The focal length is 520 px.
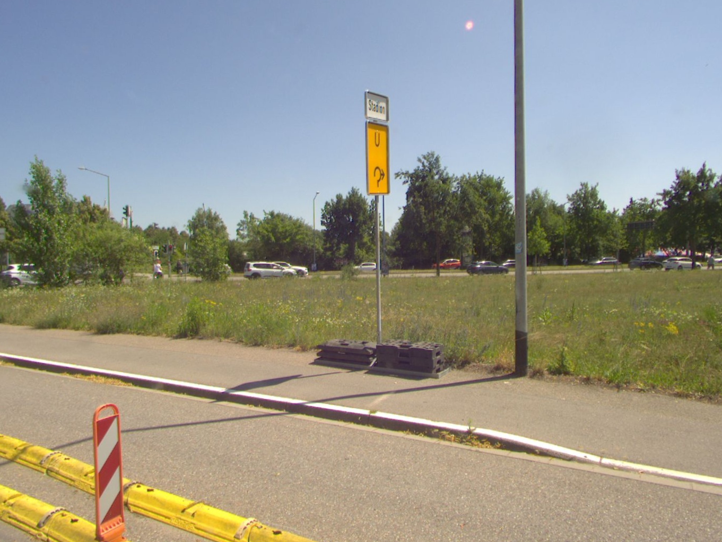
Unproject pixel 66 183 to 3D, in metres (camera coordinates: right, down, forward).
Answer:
(-14.26, -4.06, 24.76)

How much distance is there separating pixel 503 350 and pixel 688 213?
55.7 m

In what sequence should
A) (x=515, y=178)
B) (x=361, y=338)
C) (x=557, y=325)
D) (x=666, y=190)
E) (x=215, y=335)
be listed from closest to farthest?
1. (x=515, y=178)
2. (x=361, y=338)
3. (x=215, y=335)
4. (x=557, y=325)
5. (x=666, y=190)

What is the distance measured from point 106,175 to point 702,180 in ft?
194

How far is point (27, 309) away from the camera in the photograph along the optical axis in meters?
13.0

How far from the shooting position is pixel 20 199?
915 inches

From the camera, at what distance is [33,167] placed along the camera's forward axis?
23.6 m

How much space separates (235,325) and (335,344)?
121 inches

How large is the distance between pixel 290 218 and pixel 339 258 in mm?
9181

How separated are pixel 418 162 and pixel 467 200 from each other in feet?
18.2

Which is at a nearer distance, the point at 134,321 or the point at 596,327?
the point at 596,327

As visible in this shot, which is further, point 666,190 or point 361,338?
point 666,190

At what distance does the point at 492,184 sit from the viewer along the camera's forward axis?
7341cm

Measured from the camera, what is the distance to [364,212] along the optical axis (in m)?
70.3

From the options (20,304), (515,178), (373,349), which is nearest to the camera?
(515,178)

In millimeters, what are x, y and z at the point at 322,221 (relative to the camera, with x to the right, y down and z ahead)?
(-5185, -6365, 70036)

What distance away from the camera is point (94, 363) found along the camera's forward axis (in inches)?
302

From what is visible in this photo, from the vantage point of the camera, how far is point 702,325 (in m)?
10.1

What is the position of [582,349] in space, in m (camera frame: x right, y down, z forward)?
(3.22, 1.10, 7.70)

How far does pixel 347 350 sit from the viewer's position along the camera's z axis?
23.3 ft

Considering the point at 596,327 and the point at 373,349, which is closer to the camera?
the point at 373,349

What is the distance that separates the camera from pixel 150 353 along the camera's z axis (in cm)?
824

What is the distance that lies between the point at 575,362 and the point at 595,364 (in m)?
0.27
